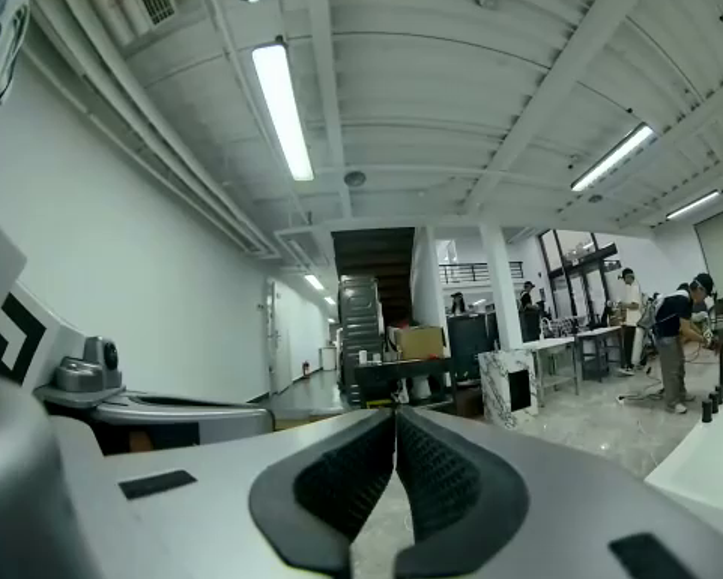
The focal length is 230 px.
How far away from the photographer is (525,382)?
193.3 cm

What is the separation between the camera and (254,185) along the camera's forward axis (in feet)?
8.061

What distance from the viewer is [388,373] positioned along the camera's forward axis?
2070 mm

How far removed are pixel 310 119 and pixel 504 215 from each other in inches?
113.92

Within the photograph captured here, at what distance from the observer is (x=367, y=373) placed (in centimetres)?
207.8

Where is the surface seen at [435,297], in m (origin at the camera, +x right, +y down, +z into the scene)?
(0.994, 0.100, 2.983)

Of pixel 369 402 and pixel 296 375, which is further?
pixel 296 375

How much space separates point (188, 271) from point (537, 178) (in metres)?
4.078

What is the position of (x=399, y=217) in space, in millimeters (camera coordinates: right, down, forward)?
(480, -960, 2928)

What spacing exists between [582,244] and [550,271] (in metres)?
0.922

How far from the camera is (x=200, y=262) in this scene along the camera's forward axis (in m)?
2.395

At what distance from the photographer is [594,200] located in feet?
6.453

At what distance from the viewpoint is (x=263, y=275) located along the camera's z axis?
4.033 metres

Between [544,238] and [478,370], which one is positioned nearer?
[478,370]

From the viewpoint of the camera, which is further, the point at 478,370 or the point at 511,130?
the point at 478,370

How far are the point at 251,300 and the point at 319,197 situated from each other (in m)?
1.920

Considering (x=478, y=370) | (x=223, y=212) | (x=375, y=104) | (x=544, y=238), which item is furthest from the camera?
(x=544, y=238)

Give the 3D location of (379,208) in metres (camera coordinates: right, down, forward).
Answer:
(0.231, -1.125, 3.075)

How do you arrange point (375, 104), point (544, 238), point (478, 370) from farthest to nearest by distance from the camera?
point (544, 238) → point (478, 370) → point (375, 104)

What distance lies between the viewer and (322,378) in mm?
4570

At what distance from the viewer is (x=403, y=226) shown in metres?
3.118

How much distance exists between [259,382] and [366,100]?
3818 mm

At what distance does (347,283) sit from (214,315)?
170.4 cm
